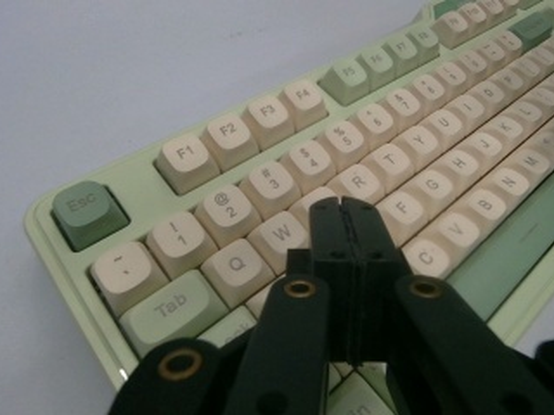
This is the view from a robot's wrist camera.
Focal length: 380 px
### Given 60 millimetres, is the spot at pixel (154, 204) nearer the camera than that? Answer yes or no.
No.

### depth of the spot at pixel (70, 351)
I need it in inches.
Roughly 5.3 inches.

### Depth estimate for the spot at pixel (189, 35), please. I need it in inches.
Depth: 9.8 inches.

